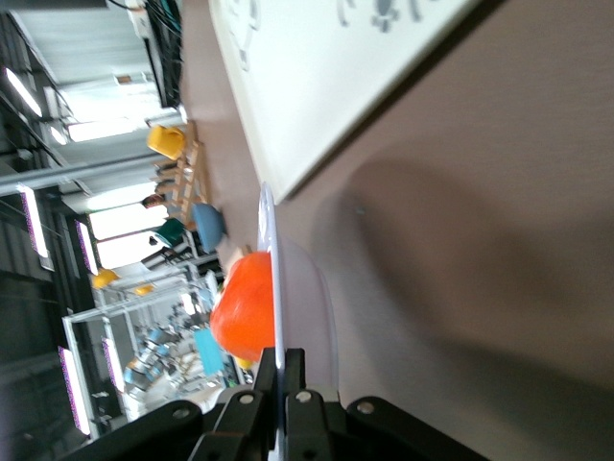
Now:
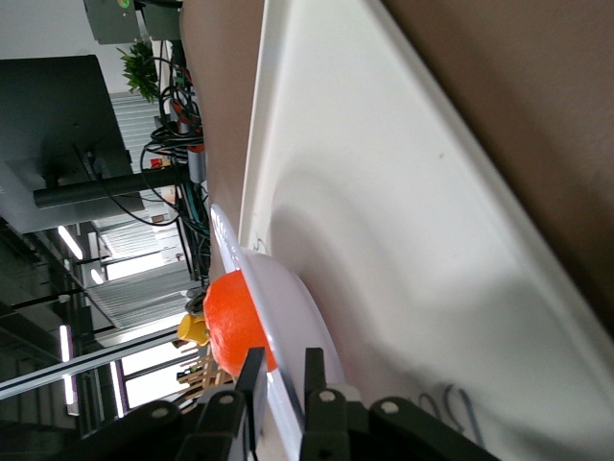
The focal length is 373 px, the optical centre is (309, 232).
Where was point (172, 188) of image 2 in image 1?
out of view
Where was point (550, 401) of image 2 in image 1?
out of view
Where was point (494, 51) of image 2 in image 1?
out of view
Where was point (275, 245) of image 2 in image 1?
out of view
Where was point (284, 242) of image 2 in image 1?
out of view
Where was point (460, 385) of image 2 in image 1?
out of view
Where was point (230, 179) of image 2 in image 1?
out of view
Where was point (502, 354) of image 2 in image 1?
out of view
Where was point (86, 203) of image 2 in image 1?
out of view
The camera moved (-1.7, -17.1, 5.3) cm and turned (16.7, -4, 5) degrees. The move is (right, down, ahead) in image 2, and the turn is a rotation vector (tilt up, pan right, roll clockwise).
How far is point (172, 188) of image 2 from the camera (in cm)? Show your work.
In image 1: out of view, so can't triangulate
Depth by eye ≈ 94.6 cm
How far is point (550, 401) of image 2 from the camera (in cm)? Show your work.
In image 1: out of view, so can't triangulate
Depth by eye ≈ 9.4 cm
